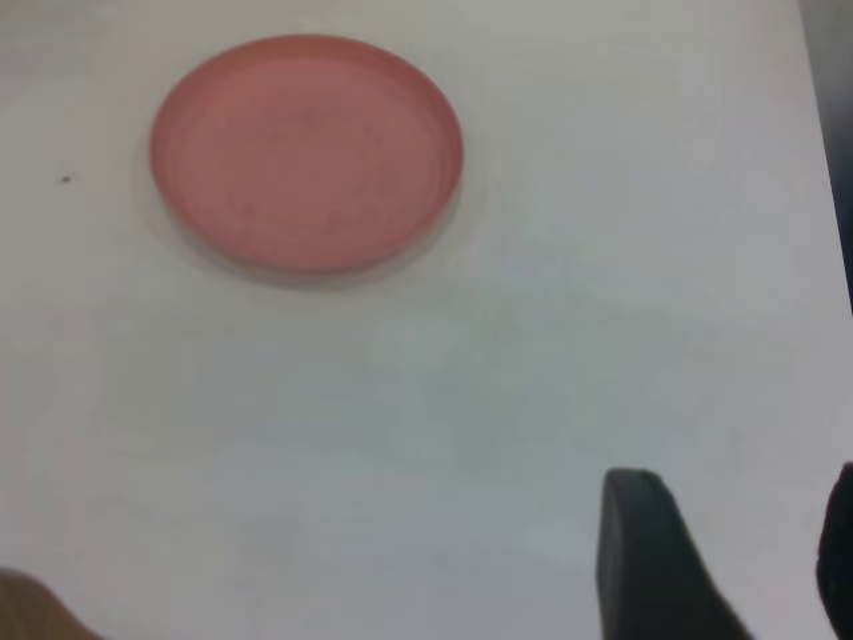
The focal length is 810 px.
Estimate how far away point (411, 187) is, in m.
0.536
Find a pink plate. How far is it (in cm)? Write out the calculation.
Position in the image: (307, 152)
Edge pixels: (151, 154), (463, 154)
Size in pixels = 463 − 151 = 312 px
True size ≈ 20.3 cm
Depth = focal length × true size ÷ size in pixels = 810 × 20.3 ÷ 312 = 52.7 cm
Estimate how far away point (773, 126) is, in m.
0.600
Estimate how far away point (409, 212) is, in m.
0.526
